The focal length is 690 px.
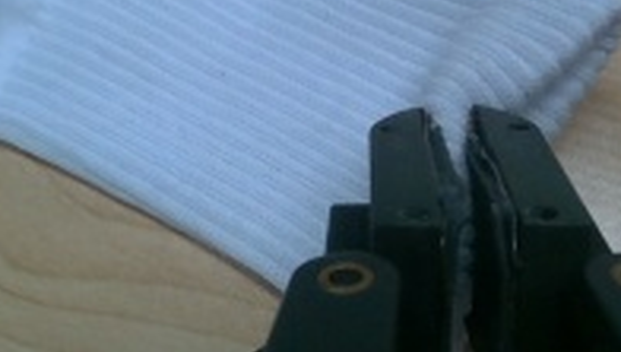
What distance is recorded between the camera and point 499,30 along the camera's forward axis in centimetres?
9.7

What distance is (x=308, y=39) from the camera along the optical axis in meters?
0.118

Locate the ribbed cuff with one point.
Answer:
[242,65]

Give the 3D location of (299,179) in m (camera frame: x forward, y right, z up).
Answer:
(0.105, -0.001, 0.000)

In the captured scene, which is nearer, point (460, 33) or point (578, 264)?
point (578, 264)

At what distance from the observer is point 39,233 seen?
13.5cm

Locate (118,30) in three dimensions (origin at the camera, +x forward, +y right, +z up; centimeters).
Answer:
(13.0, -3.5, 2.7)

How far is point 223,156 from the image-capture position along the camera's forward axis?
111 millimetres

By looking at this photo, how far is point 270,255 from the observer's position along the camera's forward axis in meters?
0.104

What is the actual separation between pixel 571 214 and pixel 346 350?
2.9 cm

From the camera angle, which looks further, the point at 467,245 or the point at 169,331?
the point at 169,331

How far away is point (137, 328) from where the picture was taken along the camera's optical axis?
12.6cm

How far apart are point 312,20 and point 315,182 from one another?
0.032m

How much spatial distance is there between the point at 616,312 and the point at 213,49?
84 mm

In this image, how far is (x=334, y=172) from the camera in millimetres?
104

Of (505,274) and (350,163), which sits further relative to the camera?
(350,163)

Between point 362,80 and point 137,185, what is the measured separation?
0.044 meters

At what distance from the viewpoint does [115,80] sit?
0.125m
